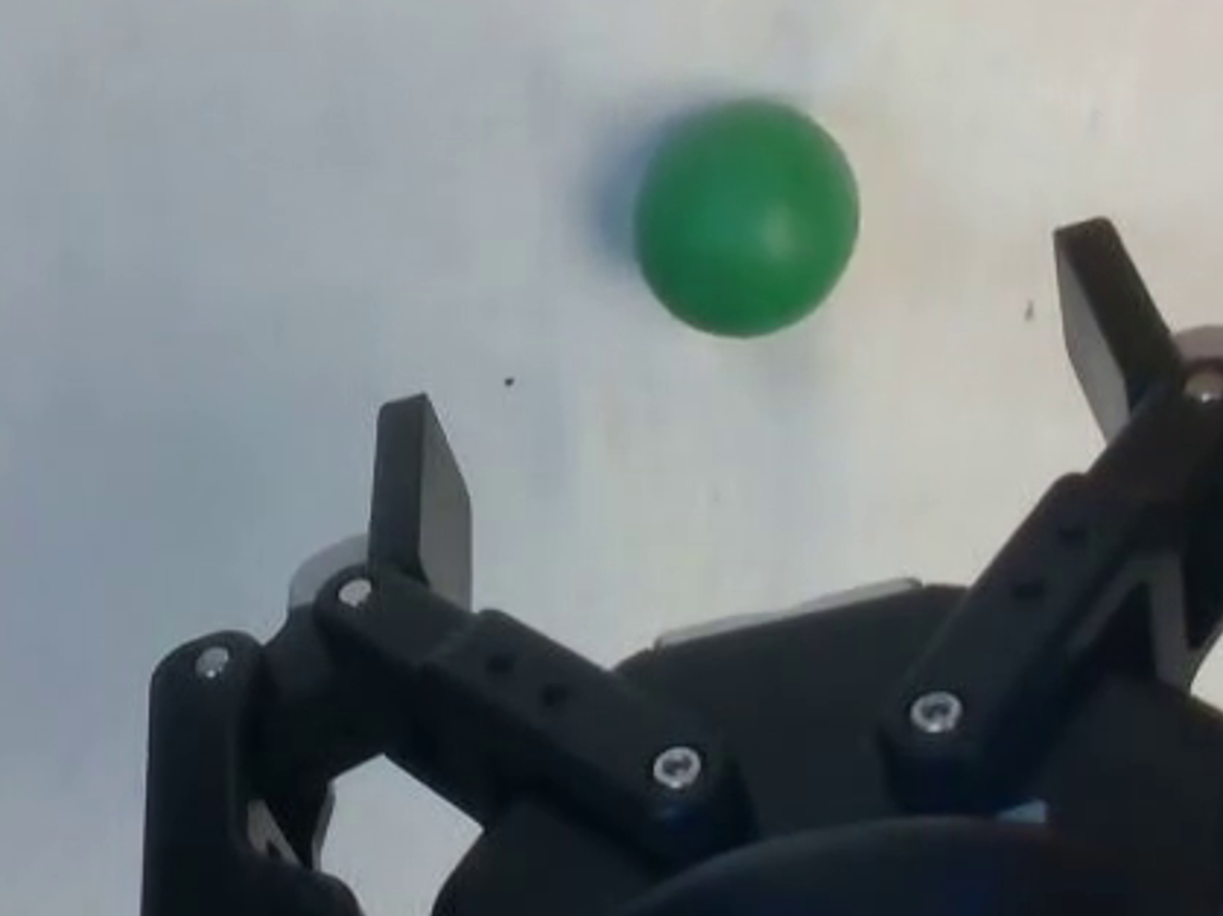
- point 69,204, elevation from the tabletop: 0 cm
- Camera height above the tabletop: 33 cm
